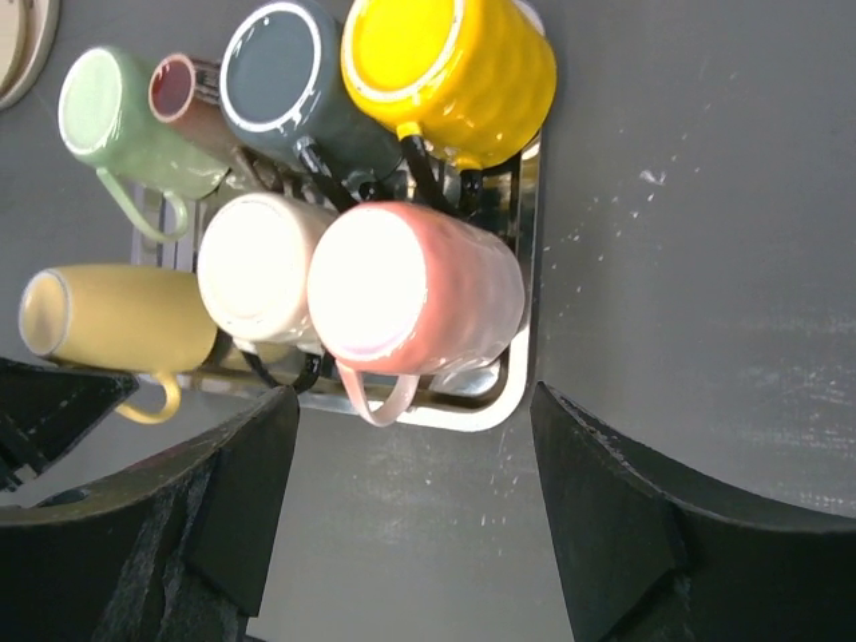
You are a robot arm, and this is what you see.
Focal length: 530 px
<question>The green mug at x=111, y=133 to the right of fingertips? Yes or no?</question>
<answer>no</answer>
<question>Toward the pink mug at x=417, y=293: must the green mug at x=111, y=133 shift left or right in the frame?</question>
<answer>right</answer>
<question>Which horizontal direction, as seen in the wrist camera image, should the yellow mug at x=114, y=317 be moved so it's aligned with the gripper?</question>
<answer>right</answer>
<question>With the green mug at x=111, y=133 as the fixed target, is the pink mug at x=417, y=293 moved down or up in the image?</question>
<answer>up</answer>
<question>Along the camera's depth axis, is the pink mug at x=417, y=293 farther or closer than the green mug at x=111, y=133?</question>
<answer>closer</answer>
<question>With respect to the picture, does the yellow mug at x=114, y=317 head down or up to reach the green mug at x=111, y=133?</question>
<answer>up</answer>
